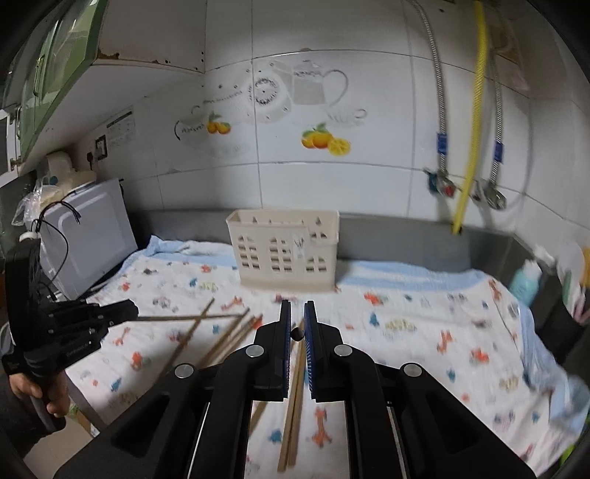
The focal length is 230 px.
What distance is the point at <308, 192> from the camera at? Answer in a sentence.
The depth is 48.4 centimetres.
I want to know how far the point at <118, 194> is from the point at <463, 182>. Tell me briefly.
Somewhere around 89.1 centimetres.
Could you work out the distance between the point at <344, 149> and the point at <270, 86>? Tell me briefly.
Roughly 20.9 centimetres in a straight line.
Estimate the distance from the camera to the point at <121, 259>. Tell me briefly.
54.3 centimetres, roughly.
Figure out the depth difference between the point at <118, 194> and the closer point at <463, 182>
Tell me briefly.
About 12.8 centimetres further away.
Say whether the point at <270, 86> is located less than 16 centimetres from the camera that shot this.
nope
What distance is the point at <433, 235> from the camera at? Answer in a sentence.
The depth is 43.2 centimetres.
